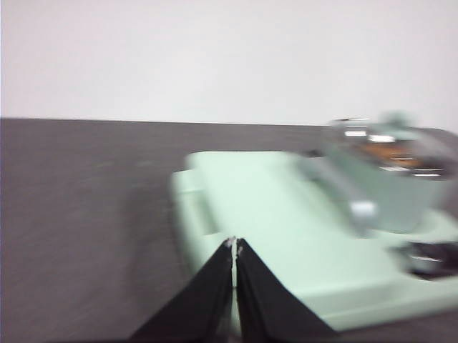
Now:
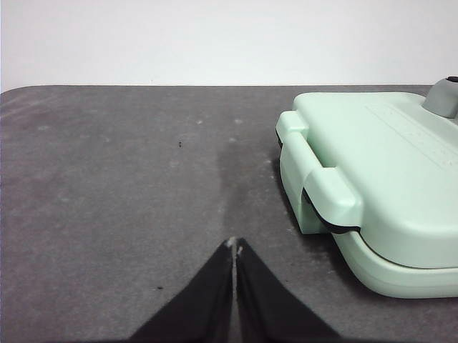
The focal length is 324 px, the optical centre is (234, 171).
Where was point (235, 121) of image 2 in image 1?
[137, 163]
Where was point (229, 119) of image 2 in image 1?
[133, 162]
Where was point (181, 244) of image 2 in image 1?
[86, 304]
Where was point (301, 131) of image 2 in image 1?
[195, 191]
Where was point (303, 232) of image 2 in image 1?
hidden
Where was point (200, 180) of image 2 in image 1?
[104, 233]
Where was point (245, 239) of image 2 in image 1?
[146, 291]
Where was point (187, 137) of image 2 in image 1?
[90, 184]
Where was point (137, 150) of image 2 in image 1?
[36, 202]
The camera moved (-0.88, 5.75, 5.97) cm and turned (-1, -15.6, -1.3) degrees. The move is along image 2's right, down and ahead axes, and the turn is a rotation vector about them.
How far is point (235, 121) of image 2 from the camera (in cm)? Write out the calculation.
In image 1: (137, 163)
Lens distortion: small
Without the rotation = (137, 163) rotated by (1, 15.6, 1.3) degrees = (228, 157)
Parallax in y = 157 − 121 = 36 px
Pixels from centre = 157 − 171 = -14 px
Depth = (focal length × move down − pixels from centre × move ahead) ÷ parallax = (324 × 5.75 − (-14) × 5.97) ÷ 36 = (1863 − (-83.58)) ÷ 36 = 1946.58 ÷ 36 = 54.1 cm
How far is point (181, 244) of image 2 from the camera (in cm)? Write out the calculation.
In image 1: (86, 304)
Lens distortion: small
Without the rotation = (86, 304) rotated by (1, 15.6, 1.3) degrees = (181, 285)
Parallax in y = 285 − 244 = 41 px
Pixels from centre = 285 − 171 = 114 px
Depth = (focal length × move down − pixels from centre × move ahead) ÷ parallax = (324 × 5.75 − 114 × 5.97) ÷ 41 = (1863 − 680.58) ÷ 41 = 1182.42 ÷ 41 = 28.8 cm
